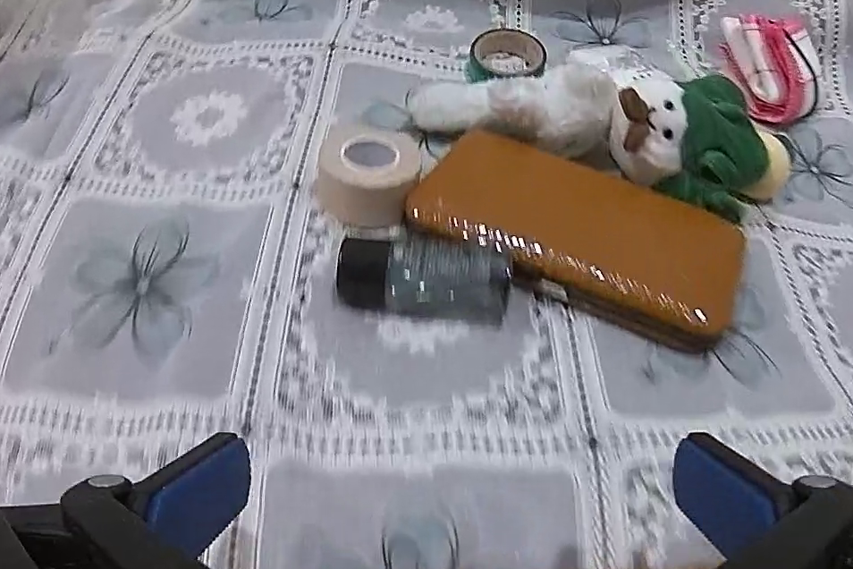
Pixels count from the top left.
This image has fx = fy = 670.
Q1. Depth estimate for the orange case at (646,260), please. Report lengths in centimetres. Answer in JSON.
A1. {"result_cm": 27.9}

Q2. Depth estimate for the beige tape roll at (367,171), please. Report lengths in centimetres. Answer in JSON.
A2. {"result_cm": 29.0}

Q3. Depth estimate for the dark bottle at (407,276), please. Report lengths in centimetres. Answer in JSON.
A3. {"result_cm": 25.6}

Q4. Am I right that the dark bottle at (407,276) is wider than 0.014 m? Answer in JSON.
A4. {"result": true}

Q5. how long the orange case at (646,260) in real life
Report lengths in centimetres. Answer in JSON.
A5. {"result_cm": 14.7}

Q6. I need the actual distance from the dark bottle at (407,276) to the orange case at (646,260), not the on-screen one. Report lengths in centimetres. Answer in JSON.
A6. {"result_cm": 10.3}

